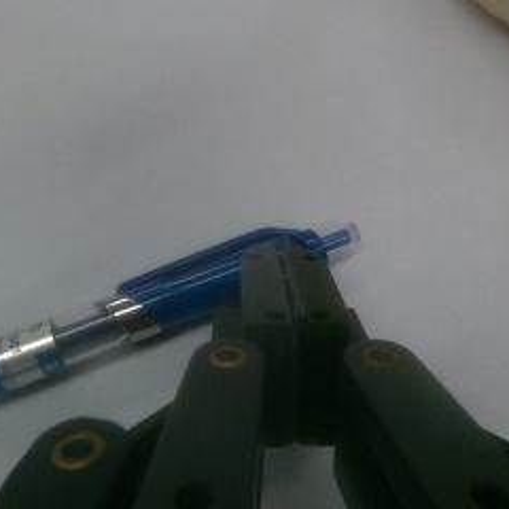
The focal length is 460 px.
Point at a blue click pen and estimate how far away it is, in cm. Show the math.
Pixel: (104, 327)
Edge pixels: (56, 316), (75, 363)
Size in pixels = sqrt((75 - 56)^2 + (363 - 316)^2) = 51 px
Actual size: about 1.1 cm
Depth = focal length * actual size / size in pixels = 460 * 1.1 / 51 = 9.9 cm
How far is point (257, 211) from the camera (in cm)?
12.7
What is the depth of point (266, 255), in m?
0.094
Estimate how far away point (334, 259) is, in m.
0.122
